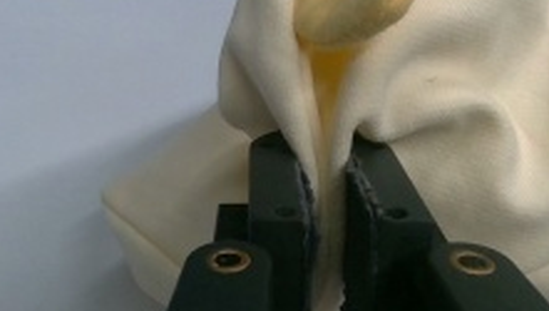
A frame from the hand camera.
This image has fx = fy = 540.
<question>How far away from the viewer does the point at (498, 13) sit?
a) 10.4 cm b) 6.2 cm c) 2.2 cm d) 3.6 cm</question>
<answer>a) 10.4 cm</answer>
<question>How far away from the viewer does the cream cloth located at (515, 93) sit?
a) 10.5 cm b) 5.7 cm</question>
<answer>a) 10.5 cm</answer>
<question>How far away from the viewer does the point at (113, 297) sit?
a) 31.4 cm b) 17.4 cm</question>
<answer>b) 17.4 cm</answer>
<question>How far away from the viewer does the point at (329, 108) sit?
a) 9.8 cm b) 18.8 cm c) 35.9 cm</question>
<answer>a) 9.8 cm</answer>
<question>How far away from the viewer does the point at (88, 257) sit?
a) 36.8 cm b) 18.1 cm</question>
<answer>b) 18.1 cm</answer>
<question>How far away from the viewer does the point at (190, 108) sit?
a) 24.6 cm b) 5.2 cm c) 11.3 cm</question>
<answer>a) 24.6 cm</answer>
